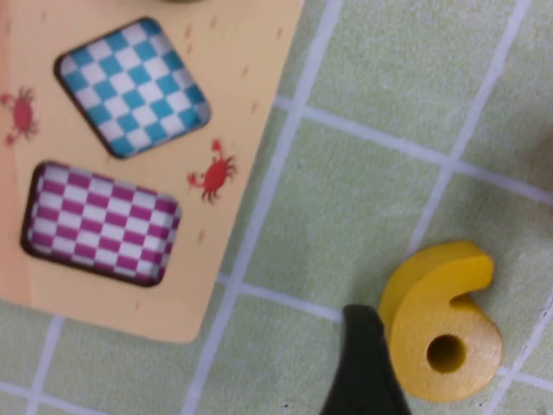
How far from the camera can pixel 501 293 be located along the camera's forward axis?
137mm

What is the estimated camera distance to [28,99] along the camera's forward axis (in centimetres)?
11.7

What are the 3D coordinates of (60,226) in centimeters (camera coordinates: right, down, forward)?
(-5.3, 0.3, 12.8)

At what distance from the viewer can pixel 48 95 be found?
11.6 centimetres

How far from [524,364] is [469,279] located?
0.124ft

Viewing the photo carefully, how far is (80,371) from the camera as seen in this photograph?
0.459 ft

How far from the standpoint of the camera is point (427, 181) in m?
0.13

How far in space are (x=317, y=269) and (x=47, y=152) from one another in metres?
0.07

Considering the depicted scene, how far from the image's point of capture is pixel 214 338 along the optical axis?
139mm

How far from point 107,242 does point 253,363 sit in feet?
0.16

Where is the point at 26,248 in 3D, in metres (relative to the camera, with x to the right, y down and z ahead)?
(-0.060, 0.009, 0.127)

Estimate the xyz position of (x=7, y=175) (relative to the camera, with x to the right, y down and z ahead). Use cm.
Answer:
(-6.2, -0.9, 12.1)

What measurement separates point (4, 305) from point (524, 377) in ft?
0.45

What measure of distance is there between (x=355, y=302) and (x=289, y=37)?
68 mm

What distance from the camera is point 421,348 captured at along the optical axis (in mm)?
127

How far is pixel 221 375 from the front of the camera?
5.56 inches

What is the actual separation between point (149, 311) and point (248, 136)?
50 mm

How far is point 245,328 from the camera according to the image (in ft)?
0.45
